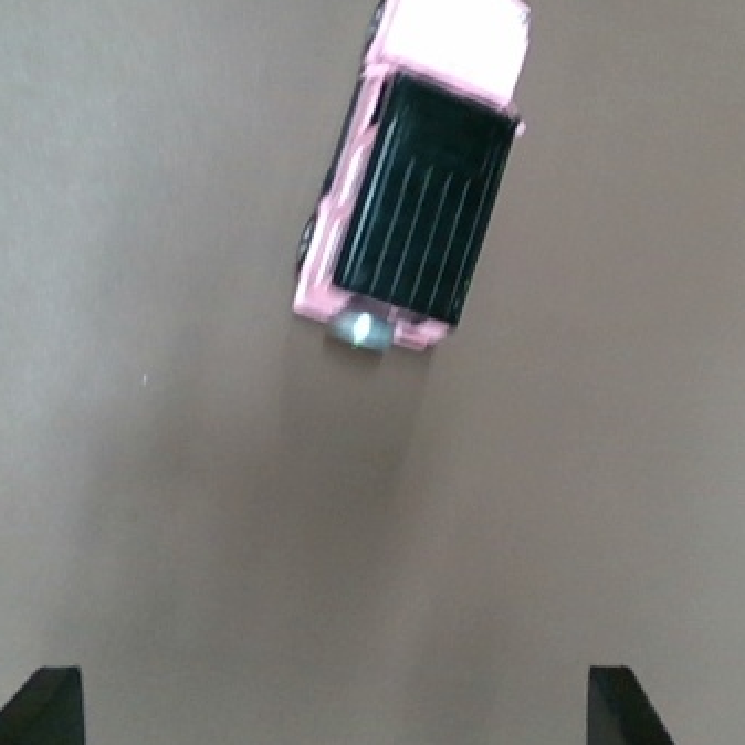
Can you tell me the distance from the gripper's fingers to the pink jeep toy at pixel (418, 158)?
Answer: About 15.9cm
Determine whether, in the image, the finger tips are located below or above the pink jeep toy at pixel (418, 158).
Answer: Below
